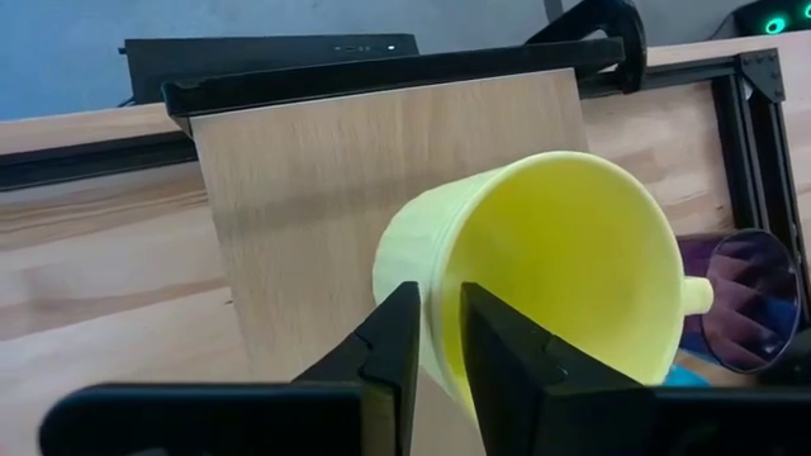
<question>When laying out callouts, which side of the yellow handled mug, right or left, is nearer the gripper?</question>
<answer>left</answer>
<question>Suppose this picture is shown in an ordinary, unmirrored preview. Does the yellow handled mug appear on the left or right side of the tall translucent purple tumbler?</question>
<answer>left</answer>
<question>Which side edge of the frame is the tall translucent purple tumbler farthest from: left or right?</question>
<answer>left</answer>
<question>If a sensor reports each object's distance from the lens in meters, which reading would be lower, the yellow handled mug or the tall translucent purple tumbler?</question>
<answer>the yellow handled mug</answer>
<question>Suppose a person claims the yellow handled mug is farther from the lens than the tall translucent purple tumbler. Is that person wrong or right?</question>
<answer>wrong</answer>
